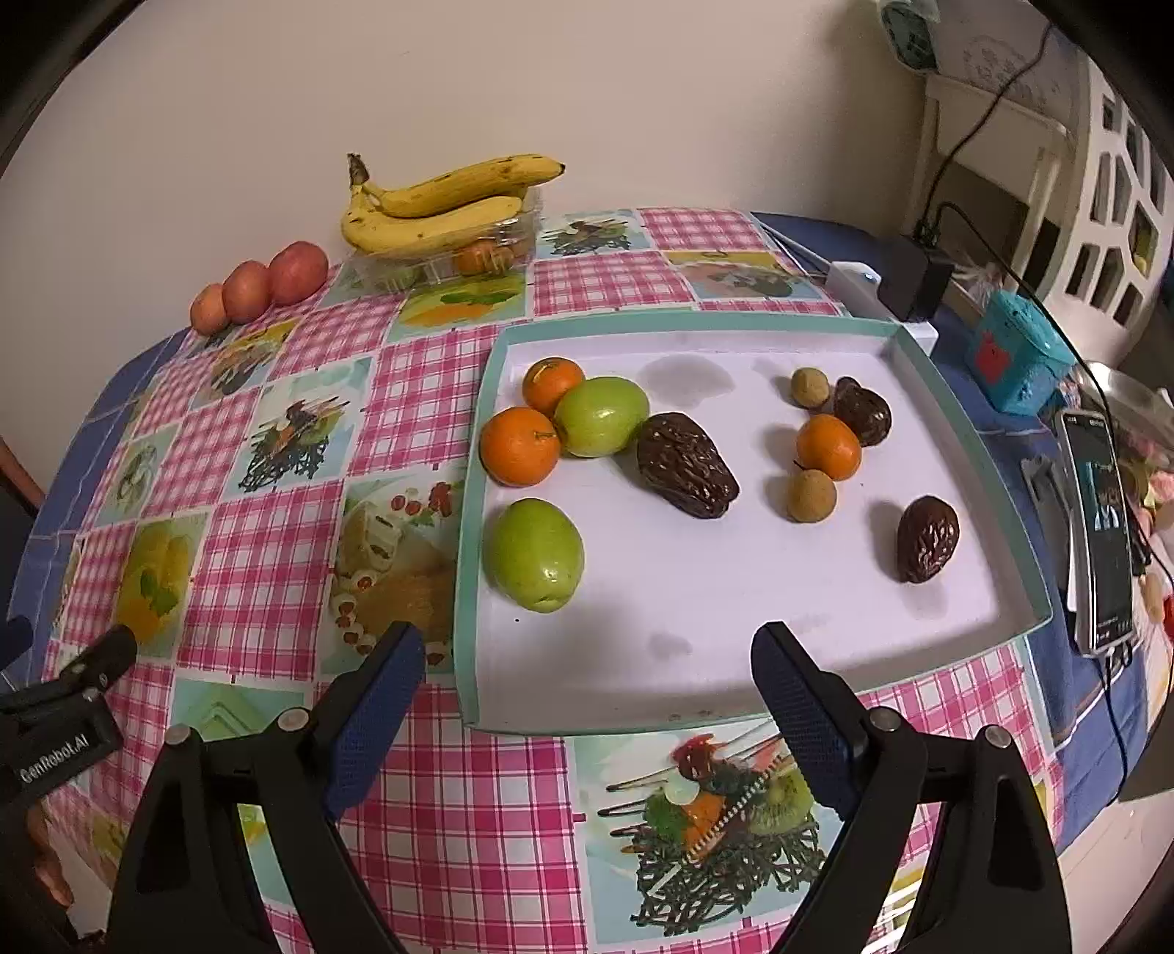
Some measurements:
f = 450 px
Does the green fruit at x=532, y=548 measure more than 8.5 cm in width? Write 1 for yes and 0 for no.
0
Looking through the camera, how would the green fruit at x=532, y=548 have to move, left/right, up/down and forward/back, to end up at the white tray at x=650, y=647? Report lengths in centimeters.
right by 4.7 cm, down by 4.2 cm, forward by 0.7 cm
